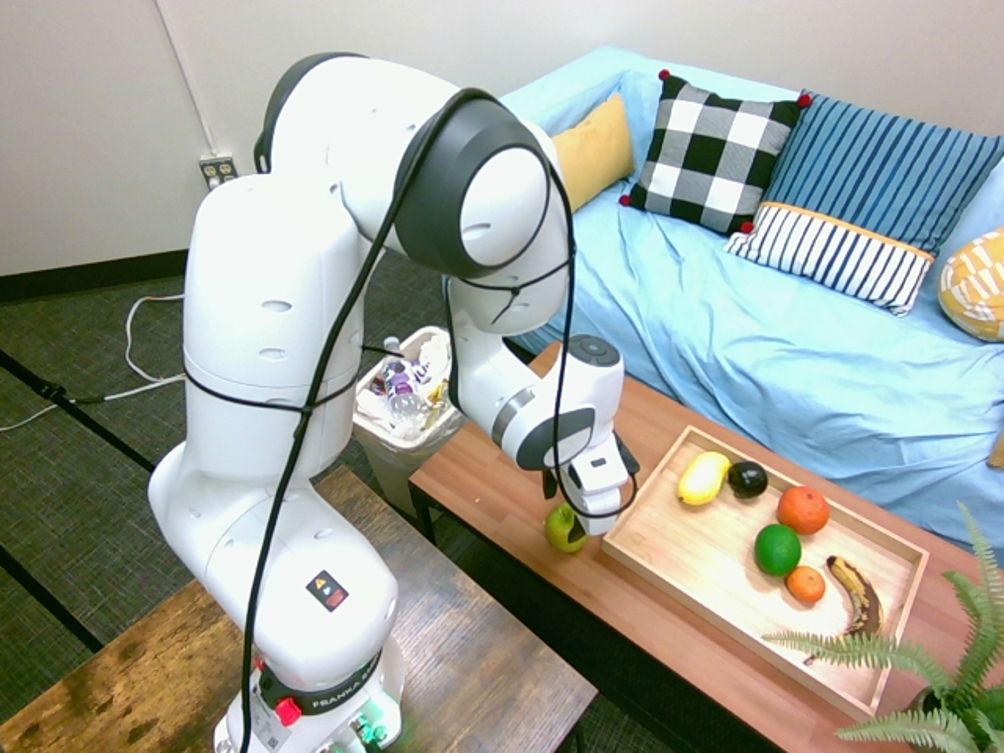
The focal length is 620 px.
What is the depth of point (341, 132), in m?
0.372
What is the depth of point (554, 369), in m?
0.715
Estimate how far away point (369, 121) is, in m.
0.359
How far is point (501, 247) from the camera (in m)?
0.366
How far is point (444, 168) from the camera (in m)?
0.329
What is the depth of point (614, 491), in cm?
79.3
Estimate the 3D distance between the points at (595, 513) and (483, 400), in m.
0.214
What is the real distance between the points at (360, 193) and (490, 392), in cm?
38.0
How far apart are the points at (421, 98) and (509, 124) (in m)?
0.056
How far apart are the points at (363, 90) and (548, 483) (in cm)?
69.9
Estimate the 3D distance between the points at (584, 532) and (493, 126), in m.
0.685
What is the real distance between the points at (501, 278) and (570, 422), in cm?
24.5
